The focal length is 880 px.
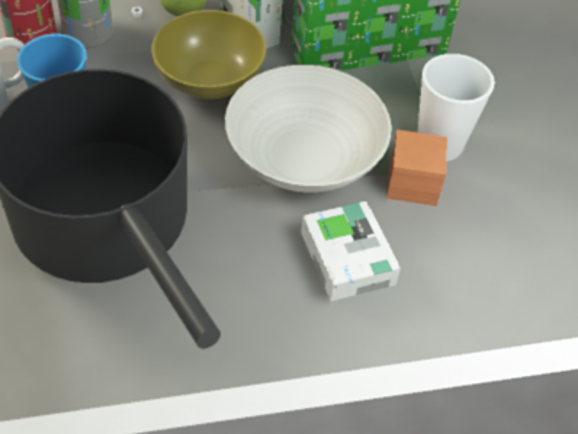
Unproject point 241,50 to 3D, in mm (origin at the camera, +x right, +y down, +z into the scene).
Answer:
(-59, -209, 1093)

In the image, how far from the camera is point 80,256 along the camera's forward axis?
855 millimetres

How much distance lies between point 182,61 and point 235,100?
138 millimetres

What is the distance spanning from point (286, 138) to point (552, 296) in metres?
0.33

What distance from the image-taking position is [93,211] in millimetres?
946

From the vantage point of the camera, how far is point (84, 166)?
983mm

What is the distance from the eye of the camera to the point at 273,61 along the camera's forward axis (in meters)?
1.11

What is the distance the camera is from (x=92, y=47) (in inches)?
43.36

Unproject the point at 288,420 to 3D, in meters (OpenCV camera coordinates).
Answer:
(-0.001, 0.129, 0.580)

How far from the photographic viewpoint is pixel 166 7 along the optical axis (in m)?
1.13

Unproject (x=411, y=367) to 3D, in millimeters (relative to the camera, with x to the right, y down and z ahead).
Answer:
(78, 96, 593)

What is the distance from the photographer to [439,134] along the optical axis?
98.5cm

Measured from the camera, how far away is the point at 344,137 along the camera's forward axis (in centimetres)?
102.7

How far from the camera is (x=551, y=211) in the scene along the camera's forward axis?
3.252 ft

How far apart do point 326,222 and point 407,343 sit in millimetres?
143
